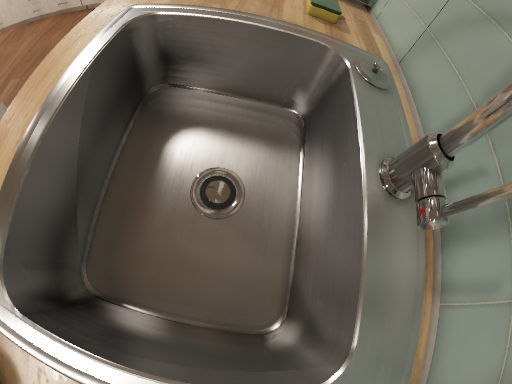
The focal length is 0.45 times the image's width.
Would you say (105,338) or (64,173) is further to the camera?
(64,173)

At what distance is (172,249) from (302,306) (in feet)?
0.692

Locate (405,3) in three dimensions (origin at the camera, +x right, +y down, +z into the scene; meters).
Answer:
(0.313, -0.395, 0.288)

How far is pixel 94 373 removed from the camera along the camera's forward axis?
4.60 inches

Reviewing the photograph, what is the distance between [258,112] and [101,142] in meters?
0.303

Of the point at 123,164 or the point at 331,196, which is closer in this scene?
the point at 331,196

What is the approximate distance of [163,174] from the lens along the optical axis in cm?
36.7

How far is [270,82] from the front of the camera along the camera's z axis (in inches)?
16.11

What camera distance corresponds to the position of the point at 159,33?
317mm

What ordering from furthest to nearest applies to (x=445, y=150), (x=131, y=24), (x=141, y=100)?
(x=141, y=100)
(x=131, y=24)
(x=445, y=150)

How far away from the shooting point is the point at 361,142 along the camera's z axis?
9.80 inches

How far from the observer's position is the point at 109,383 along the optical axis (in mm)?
117

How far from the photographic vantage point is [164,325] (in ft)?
0.863

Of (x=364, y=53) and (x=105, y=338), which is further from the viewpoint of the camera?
(x=364, y=53)

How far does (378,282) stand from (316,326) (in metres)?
0.100

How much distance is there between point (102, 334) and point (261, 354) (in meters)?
0.185

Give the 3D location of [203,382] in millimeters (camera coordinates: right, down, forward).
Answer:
(-45, 162, 144)

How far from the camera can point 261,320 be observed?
0.317 m

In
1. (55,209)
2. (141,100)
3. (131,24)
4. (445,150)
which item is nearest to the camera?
(445,150)

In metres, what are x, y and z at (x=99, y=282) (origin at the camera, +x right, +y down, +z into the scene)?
(-0.250, 0.145, 0.286)

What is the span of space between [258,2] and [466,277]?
1.774ft

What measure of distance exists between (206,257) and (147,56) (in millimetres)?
384

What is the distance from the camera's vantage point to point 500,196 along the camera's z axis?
97 mm
